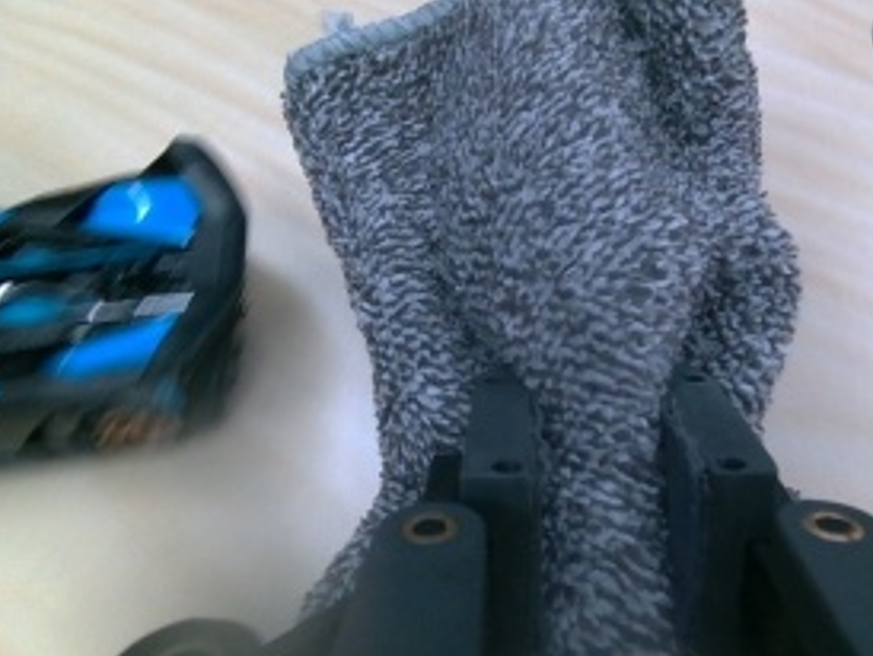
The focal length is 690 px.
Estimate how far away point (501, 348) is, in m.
0.099
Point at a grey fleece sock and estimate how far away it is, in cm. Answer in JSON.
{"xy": [527, 128], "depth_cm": 10.3}
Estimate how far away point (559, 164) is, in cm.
9.9
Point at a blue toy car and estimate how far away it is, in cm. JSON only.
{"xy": [49, 310], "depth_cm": 15.0}
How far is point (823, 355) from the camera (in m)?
0.172
